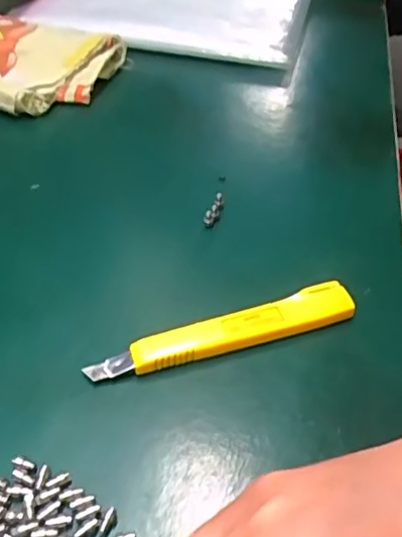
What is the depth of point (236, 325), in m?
0.28
